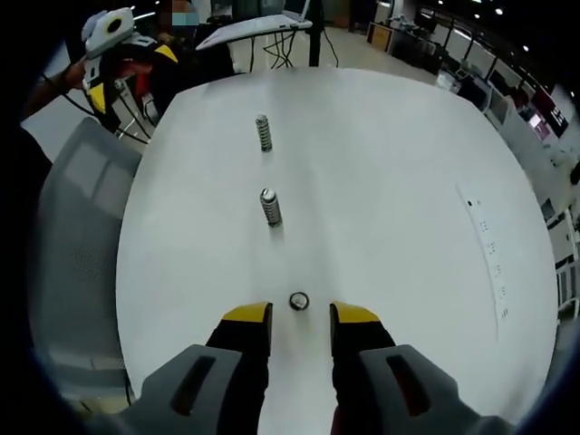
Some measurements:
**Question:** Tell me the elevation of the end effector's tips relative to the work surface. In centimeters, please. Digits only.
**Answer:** 5.9

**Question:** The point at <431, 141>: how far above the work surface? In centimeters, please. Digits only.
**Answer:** 0.0

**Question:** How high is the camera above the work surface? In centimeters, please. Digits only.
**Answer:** 19.9

